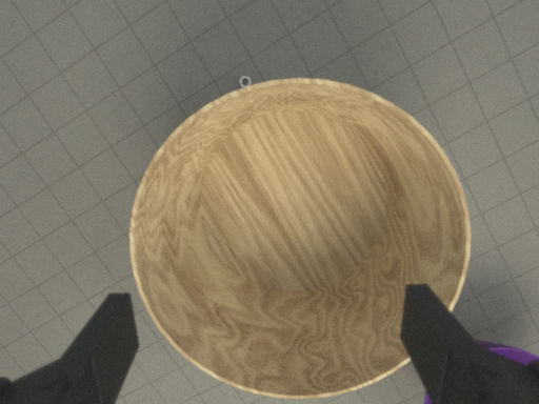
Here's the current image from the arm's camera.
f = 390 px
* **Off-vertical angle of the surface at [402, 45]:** 90°
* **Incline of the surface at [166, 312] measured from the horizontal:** 86°
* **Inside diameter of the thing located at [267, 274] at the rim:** 218 mm
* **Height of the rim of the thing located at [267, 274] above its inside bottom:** 128 mm
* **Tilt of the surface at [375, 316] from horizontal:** 82°
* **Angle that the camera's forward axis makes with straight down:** 14°
